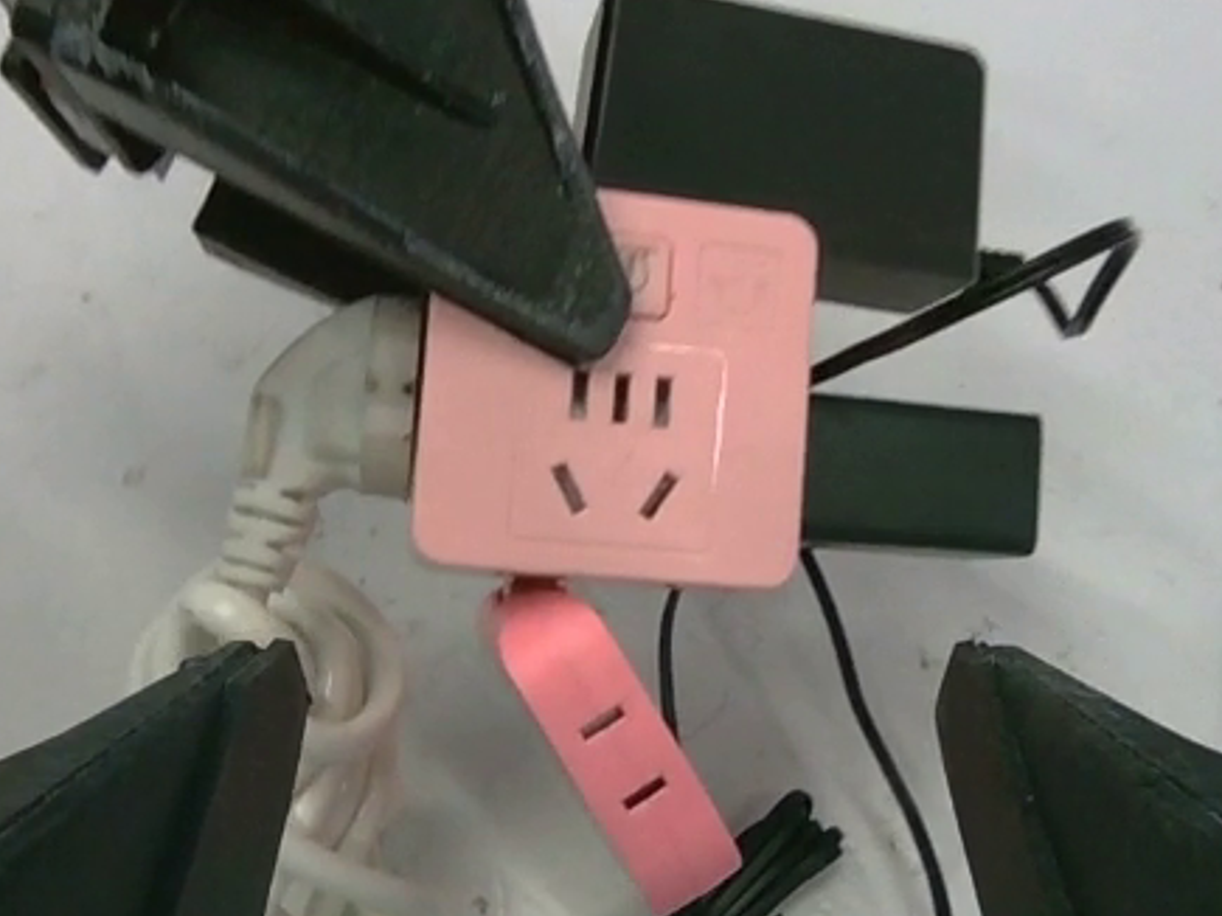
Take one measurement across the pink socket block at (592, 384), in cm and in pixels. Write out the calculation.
True size ≈ 5.8 cm
Edges: (423, 373), (807, 399)
Apparent size = √((807 − 423)² + (399 − 373)²) = 385 px
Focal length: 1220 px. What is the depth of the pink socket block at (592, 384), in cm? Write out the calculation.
Depth = focal length × true size ÷ apparent size = 1220 × 5.8 ÷ 385 = 18.4 cm
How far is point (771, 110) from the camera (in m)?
0.21
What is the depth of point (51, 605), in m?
0.34
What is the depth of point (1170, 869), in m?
0.09
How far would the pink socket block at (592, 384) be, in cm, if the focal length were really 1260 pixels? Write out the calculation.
Depth = focal length × true size ÷ apparent size = 1260 × 5.8 ÷ 385 = 19.0 cm
